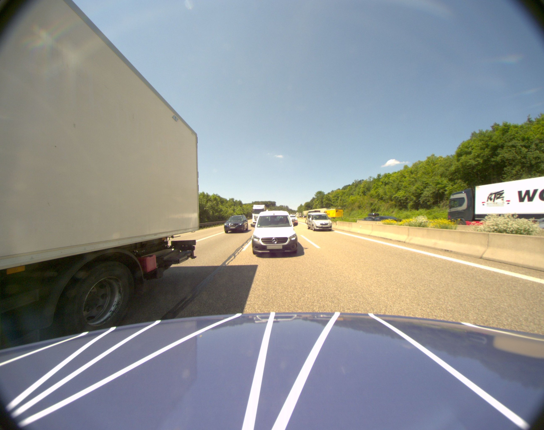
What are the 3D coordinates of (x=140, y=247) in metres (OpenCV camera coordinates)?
(-2.19, 0.50, 3.16)

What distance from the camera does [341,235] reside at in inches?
577

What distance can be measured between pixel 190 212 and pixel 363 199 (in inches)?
3280

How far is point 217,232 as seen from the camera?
66.2ft

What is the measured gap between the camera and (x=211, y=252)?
30.1 ft

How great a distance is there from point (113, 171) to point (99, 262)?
3.94ft

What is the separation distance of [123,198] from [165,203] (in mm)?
1069

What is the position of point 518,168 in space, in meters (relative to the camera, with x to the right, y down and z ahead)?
(35.36, -7.01, 27.50)

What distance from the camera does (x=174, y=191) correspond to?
4207mm

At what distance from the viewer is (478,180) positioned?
3500 centimetres

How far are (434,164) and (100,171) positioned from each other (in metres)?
61.2

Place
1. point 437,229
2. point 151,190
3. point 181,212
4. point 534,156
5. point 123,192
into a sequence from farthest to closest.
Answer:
point 534,156, point 437,229, point 181,212, point 151,190, point 123,192

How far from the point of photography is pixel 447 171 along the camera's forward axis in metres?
39.7

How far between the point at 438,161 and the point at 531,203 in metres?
47.6

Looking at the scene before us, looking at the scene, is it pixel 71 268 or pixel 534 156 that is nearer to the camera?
pixel 71 268

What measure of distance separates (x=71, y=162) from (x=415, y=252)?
33.1 ft

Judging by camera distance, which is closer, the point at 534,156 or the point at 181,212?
the point at 181,212

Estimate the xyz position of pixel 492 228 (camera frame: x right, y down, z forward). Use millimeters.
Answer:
(6990, 355, 6086)

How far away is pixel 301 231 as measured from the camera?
1891 cm

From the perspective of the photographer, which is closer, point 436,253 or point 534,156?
point 436,253

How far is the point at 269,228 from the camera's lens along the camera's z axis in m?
8.52

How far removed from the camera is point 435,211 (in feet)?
129

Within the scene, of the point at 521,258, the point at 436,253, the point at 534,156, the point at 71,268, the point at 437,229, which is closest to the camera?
the point at 71,268
